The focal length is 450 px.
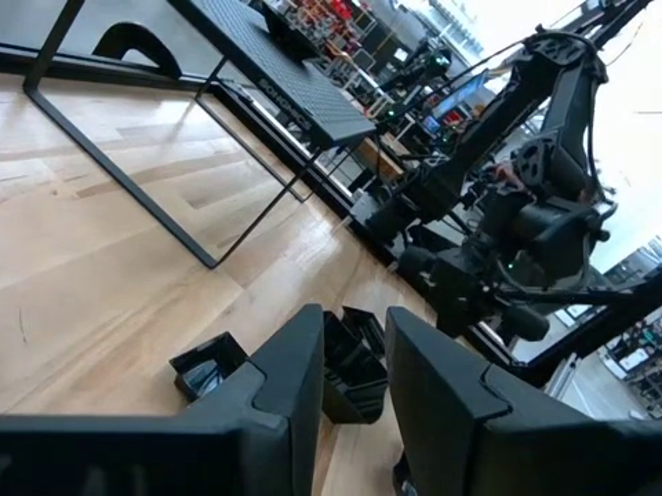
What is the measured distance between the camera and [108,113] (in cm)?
46.7

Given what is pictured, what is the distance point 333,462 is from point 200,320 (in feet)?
0.484

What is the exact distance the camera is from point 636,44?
3.873m

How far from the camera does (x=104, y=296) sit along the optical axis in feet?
0.955

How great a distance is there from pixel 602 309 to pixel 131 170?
727 millimetres

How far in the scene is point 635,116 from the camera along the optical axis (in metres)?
3.936

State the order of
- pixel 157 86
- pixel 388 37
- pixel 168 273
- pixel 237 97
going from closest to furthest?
pixel 168 273, pixel 157 86, pixel 237 97, pixel 388 37

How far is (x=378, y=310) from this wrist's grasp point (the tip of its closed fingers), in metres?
0.510

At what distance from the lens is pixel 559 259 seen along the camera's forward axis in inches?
17.88

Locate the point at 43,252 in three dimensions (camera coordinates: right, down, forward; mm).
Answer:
(-185, 3, 281)

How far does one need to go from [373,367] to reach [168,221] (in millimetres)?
223

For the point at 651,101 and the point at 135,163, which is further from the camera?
the point at 651,101

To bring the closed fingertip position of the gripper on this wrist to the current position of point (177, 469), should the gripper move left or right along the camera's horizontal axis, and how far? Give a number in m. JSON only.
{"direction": "left", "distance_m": 0.020}

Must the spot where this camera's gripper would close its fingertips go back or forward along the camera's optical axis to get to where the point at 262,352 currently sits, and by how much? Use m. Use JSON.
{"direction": "back", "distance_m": 0.032}

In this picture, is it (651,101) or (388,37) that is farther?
(651,101)

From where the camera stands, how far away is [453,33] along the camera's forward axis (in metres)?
3.661

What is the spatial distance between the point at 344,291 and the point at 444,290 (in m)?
0.131

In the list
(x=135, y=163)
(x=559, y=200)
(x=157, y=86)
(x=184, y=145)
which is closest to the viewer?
(x=135, y=163)

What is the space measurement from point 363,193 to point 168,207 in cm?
52.6

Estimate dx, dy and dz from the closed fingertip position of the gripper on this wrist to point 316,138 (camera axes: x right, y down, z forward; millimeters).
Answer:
(-19, -105, 237)

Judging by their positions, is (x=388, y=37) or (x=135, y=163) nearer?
(x=135, y=163)

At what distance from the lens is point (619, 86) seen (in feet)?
12.939

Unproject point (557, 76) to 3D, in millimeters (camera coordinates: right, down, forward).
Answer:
(303, -229, 600)

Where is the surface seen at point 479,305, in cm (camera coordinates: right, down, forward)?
(16.6, 6.4, 50.4)

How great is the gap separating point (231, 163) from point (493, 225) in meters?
0.349

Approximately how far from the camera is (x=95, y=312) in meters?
0.279

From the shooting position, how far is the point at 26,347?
0.758 feet
